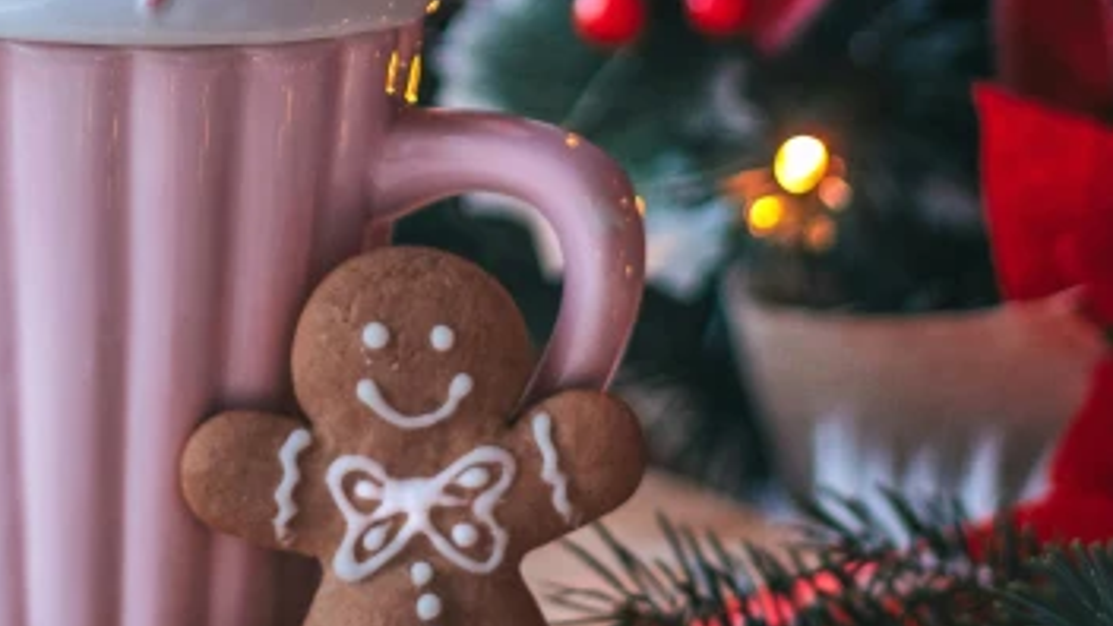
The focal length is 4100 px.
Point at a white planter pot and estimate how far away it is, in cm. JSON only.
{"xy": [912, 393], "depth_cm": 76.8}
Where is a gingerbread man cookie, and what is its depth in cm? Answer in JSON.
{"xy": [418, 548], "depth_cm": 60.3}
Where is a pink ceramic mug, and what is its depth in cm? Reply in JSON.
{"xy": [118, 162], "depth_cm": 59.5}
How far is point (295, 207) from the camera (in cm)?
60.5
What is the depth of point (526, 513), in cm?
60.0
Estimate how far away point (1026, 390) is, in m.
0.759
